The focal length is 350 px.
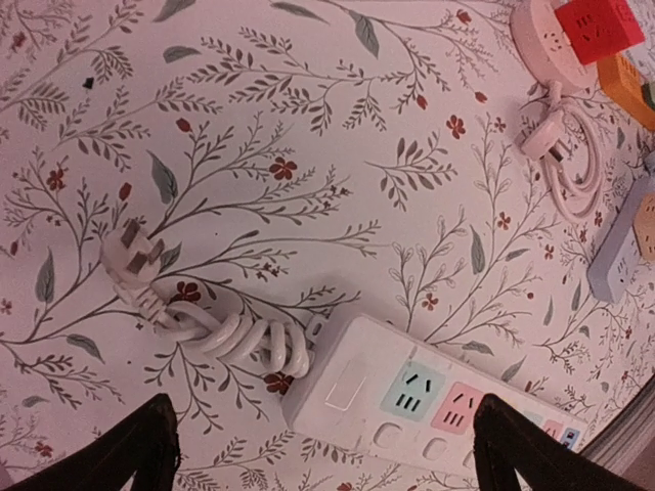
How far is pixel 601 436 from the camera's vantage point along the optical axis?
30.0 cm

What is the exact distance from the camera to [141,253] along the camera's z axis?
15.2 centimetres

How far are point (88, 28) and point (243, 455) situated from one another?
0.970ft

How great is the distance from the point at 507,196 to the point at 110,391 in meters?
0.305

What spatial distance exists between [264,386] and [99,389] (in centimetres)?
10.4

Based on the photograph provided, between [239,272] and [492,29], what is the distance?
283 mm

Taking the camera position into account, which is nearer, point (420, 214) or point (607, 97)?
point (420, 214)

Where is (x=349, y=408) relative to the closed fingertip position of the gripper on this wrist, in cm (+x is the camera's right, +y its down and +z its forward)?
(1.3, 4.0, 8.4)

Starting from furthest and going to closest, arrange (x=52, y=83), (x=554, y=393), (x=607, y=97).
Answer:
(x=607, y=97) > (x=554, y=393) > (x=52, y=83)

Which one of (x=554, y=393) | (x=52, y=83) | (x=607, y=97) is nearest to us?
(x=52, y=83)

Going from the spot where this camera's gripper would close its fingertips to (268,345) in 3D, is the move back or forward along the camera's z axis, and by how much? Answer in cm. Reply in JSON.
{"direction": "forward", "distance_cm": 7.9}

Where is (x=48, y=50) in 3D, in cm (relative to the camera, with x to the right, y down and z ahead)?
(-18.0, -12.3, 15.5)

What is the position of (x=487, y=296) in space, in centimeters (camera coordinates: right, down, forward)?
(12.0, 4.1, 23.7)

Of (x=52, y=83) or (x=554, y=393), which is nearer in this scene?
(x=52, y=83)

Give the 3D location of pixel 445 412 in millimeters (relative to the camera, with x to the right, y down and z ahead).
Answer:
(77, 110, 195)

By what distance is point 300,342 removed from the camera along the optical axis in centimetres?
17.2

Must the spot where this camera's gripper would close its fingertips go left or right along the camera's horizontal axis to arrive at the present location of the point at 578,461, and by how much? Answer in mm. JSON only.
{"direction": "right", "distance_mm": 56}

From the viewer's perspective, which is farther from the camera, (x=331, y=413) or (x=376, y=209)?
(x=376, y=209)

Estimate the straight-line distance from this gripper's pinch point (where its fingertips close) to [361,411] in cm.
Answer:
9.9

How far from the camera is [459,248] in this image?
229mm

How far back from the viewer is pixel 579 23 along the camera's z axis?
0.689 feet

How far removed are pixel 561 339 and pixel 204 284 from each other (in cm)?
30.4

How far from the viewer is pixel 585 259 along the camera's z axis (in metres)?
0.271

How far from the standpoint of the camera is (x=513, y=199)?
0.243 meters

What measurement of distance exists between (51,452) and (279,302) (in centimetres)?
19.8

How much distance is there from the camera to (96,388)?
0.168m

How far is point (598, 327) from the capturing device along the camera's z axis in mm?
282
